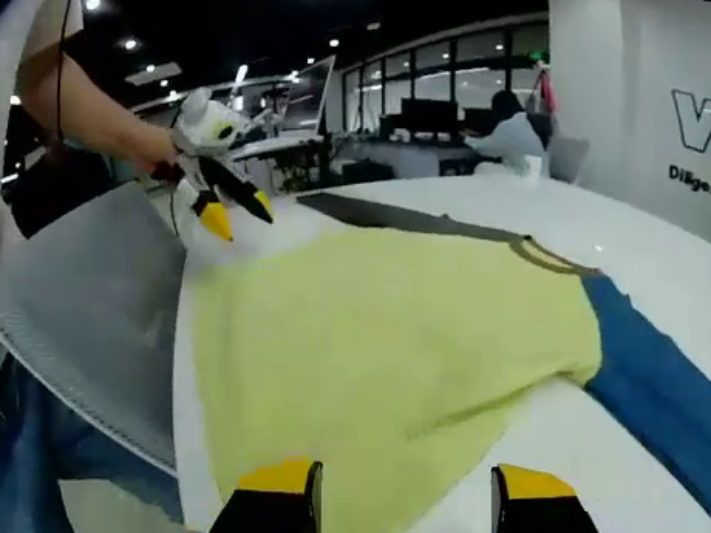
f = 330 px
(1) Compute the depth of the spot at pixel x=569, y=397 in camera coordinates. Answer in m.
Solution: about 0.168 meters
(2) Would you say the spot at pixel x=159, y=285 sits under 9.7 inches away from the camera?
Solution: no
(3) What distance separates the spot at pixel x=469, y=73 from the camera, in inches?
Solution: about 148.4 inches
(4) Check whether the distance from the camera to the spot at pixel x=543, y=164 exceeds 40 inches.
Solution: yes
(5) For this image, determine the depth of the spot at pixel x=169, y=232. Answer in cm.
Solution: about 48.7 centimeters
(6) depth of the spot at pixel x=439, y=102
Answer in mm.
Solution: about 2797 millimeters
